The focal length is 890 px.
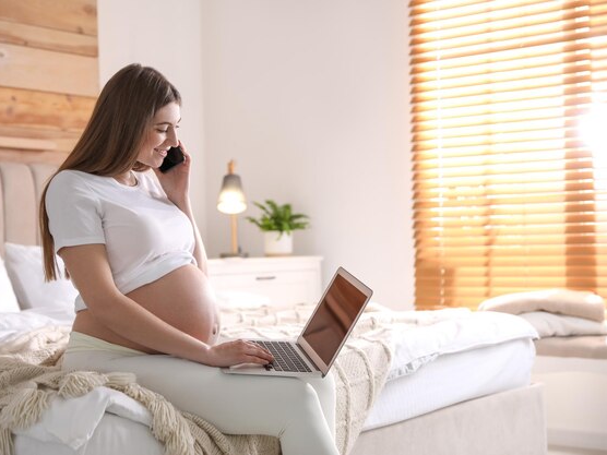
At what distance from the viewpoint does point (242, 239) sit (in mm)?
5411

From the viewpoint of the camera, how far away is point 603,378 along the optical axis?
11.2 ft

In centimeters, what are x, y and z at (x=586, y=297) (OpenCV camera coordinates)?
(116, 29, 367)

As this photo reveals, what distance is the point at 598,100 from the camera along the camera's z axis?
13.6ft

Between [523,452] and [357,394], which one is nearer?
[357,394]

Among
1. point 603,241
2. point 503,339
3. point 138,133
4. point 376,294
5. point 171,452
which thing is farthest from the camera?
point 376,294

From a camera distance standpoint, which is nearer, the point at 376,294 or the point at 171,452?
the point at 171,452

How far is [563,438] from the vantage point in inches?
138

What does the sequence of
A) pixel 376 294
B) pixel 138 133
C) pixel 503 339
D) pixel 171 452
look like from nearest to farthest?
pixel 171 452 < pixel 138 133 < pixel 503 339 < pixel 376 294

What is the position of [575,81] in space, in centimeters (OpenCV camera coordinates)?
(128, -69, 421)

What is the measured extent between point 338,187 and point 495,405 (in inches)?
100.0

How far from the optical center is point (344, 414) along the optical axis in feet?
6.53

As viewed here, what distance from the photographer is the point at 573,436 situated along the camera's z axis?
3474mm

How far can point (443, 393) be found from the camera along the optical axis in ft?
8.14

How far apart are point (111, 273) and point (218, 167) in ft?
12.0

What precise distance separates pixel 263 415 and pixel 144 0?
3888mm

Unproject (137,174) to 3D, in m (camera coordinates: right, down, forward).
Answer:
(-0.40, -0.13, 2.15)

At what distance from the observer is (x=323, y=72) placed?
16.7 feet

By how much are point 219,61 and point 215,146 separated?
0.52m

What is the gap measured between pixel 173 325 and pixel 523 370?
4.51 feet

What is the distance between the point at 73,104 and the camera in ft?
14.6

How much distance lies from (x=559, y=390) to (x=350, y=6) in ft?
8.13

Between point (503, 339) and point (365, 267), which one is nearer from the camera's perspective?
point (503, 339)
